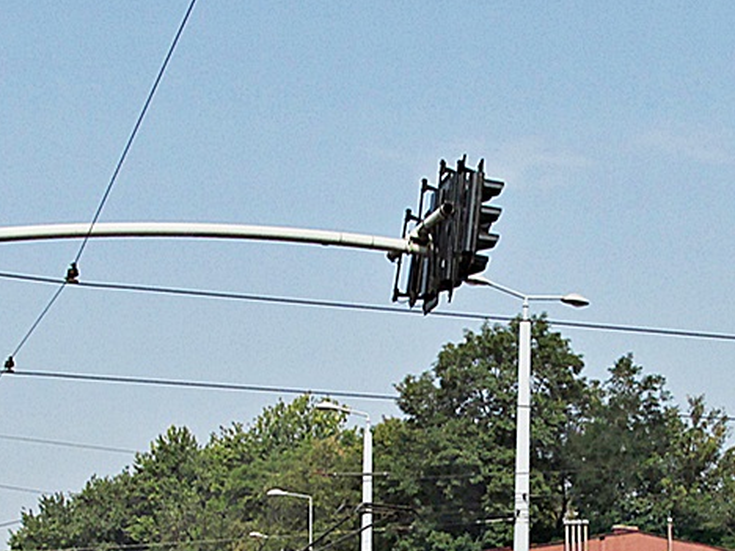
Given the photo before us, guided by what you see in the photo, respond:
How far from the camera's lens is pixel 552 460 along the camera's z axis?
76.9 metres

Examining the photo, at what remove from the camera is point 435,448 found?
73579 mm

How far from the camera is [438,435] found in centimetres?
7342

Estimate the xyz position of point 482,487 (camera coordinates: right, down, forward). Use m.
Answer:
(4.66, 8.55, 72.60)

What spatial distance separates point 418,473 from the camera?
7448 cm

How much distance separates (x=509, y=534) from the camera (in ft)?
237

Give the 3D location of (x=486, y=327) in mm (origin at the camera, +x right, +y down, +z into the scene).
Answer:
(4986, 2176, 75952)

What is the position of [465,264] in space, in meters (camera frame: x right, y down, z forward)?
(0.86, -0.09, 15.86)

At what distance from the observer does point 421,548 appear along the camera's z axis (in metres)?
74.1

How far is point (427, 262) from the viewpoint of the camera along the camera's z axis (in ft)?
54.2

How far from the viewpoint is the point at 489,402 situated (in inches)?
2914

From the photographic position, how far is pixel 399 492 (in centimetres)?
7564
